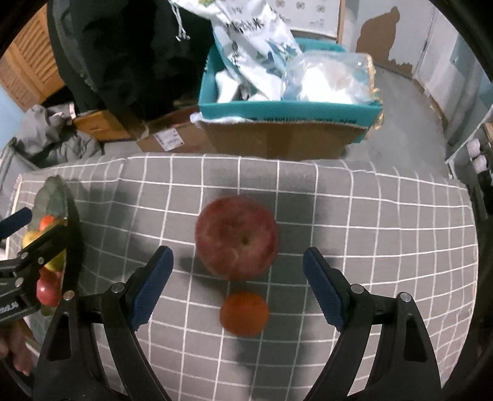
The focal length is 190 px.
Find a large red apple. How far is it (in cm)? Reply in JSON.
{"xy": [237, 237], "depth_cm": 13.6}
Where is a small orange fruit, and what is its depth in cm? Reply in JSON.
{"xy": [243, 315], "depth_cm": 13.6}
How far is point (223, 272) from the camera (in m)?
0.14
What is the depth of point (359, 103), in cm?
26.8
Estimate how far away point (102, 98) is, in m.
0.34
